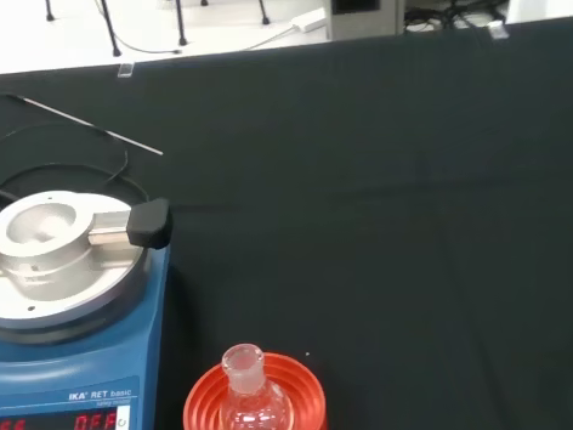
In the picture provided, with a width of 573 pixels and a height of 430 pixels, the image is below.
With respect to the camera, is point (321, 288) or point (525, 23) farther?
point (525, 23)

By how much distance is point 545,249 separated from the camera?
665 millimetres

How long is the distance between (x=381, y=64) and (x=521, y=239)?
36.6 centimetres

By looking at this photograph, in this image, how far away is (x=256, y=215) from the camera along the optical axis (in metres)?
0.731

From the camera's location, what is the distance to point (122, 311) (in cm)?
54.8

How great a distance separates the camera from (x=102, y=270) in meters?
0.545

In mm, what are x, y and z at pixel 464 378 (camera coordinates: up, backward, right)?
(-123, -559, 134)

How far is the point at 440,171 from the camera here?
76.8cm

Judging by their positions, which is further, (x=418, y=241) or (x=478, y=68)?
(x=478, y=68)

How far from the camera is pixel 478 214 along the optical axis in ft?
2.326

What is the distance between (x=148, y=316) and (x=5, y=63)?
2218mm

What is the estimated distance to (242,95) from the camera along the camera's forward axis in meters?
0.920

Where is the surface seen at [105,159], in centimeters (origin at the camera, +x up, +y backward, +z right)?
(6.2, -83.0, -20.3)

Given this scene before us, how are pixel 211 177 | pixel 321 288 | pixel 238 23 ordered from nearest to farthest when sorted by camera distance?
1. pixel 321 288
2. pixel 211 177
3. pixel 238 23

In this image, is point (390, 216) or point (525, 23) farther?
point (525, 23)

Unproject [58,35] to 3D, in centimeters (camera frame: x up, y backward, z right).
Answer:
(63.7, -265.4, -80.8)

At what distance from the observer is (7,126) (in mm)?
902

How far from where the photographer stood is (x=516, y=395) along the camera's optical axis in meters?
0.544

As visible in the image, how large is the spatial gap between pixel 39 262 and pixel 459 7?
2.327 metres

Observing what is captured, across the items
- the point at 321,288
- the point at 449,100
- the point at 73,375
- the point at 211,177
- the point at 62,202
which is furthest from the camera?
the point at 449,100

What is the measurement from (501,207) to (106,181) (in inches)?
16.11

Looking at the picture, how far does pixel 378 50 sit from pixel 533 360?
21.20 inches

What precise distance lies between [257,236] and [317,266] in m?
0.073
